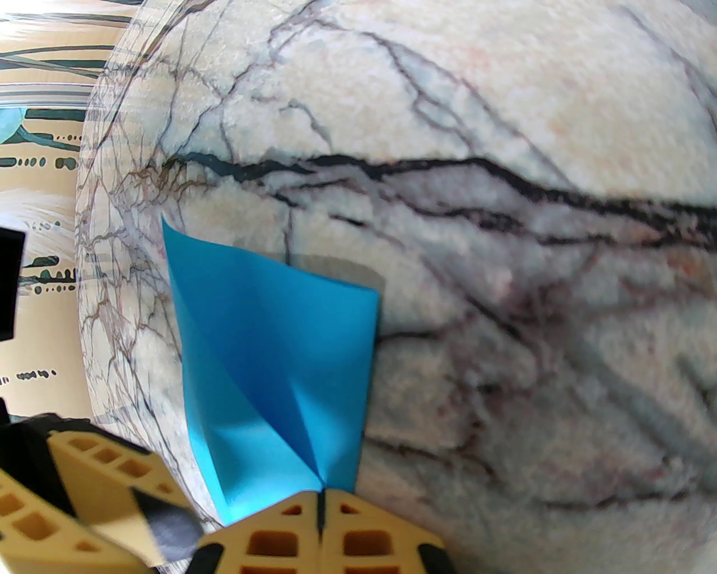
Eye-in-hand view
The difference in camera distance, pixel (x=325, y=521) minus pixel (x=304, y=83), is -2.1 cm.
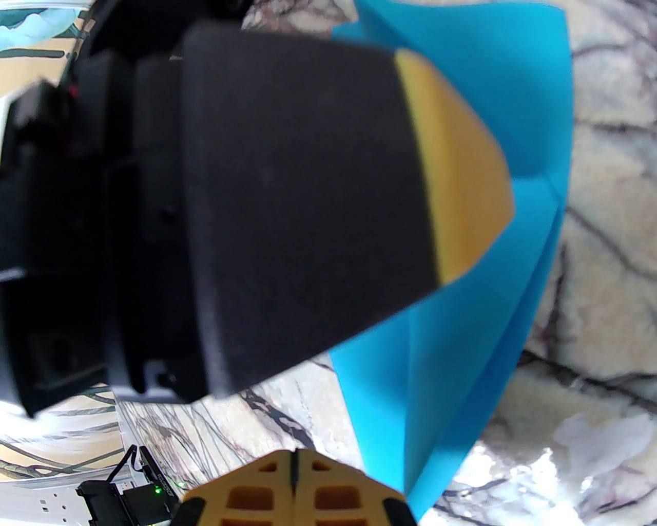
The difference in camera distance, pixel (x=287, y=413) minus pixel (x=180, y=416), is -12.3 cm.
